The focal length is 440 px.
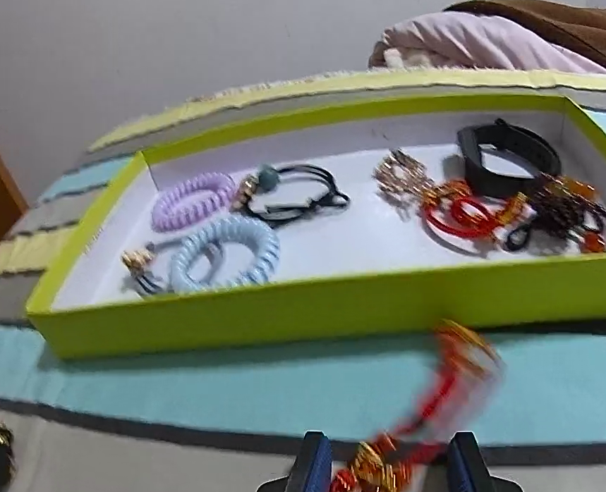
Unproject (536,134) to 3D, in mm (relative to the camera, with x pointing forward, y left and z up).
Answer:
(215, -126, 69)

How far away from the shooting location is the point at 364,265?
0.602 ft

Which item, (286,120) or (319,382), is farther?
(286,120)

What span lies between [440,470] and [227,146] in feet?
0.76

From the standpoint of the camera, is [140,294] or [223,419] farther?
[140,294]

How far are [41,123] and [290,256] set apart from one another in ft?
4.20

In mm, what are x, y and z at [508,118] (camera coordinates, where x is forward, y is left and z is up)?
(236, -120, 83)

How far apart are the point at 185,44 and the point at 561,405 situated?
4.204ft

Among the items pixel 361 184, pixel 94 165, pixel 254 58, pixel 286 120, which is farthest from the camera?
pixel 254 58

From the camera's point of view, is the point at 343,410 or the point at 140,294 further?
the point at 140,294

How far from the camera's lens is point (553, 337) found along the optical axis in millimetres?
134

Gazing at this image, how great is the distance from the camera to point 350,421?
0.429ft

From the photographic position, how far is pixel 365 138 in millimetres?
262

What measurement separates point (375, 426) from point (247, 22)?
4.141 ft

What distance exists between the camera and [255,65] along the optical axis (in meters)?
1.23

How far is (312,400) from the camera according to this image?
0.14 metres

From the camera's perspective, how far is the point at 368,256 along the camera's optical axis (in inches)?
7.38

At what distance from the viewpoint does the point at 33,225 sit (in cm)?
34.3

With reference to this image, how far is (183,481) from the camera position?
0.13 meters

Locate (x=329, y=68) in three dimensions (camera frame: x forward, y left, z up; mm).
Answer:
(1292, -62, 563)

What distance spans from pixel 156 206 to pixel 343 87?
0.20 meters

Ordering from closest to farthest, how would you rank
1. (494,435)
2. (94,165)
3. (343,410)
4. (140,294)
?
(494,435), (343,410), (140,294), (94,165)

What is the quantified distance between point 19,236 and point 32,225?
0.02 m
